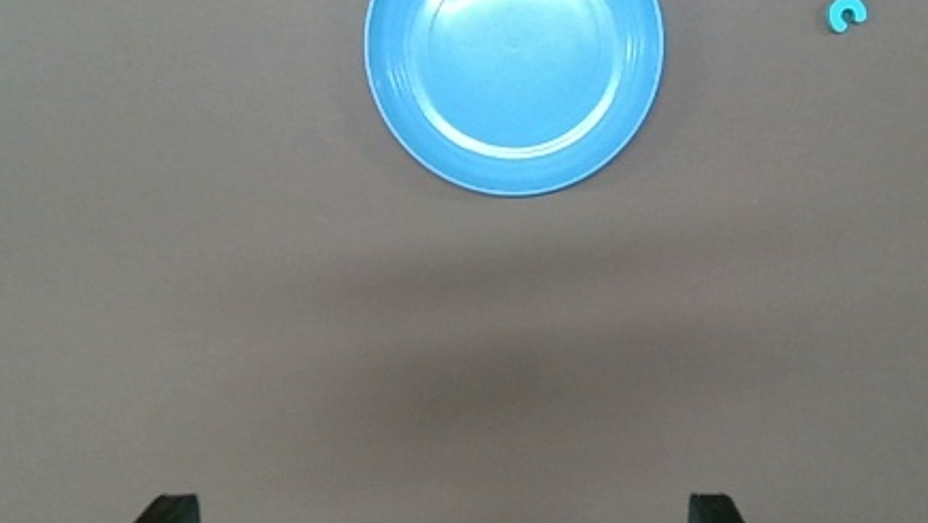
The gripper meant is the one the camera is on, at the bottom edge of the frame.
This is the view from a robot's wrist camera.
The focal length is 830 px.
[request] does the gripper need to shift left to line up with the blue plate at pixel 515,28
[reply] No.
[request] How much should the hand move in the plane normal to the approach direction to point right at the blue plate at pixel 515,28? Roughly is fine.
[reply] Right 0.02 meters, up 0.14 meters.
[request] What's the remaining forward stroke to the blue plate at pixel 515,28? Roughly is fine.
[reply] 0.41 meters.
